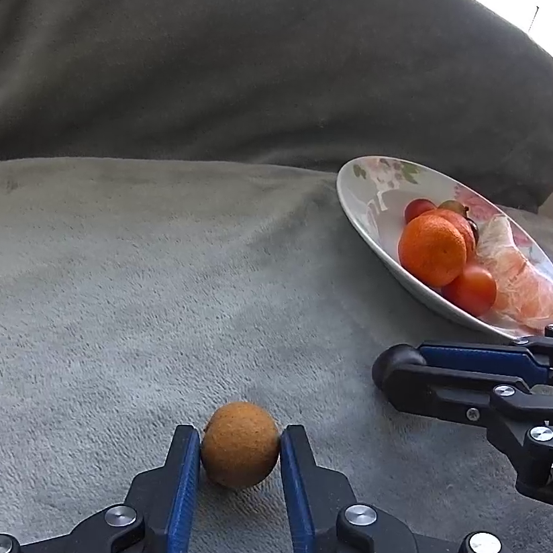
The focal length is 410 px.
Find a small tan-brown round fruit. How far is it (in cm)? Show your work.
Position in the image: (239, 449)
Opposite edges: (239, 402), (239, 488)
Size in the image = 488 - 402 = 86 px
Real size: about 2.6 cm
Distance from the camera = focal length * real size / size in the image = 410 * 2.6 / 86 = 12.4 cm
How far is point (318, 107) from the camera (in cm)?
28.6
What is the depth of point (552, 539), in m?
0.12
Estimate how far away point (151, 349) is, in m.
0.16
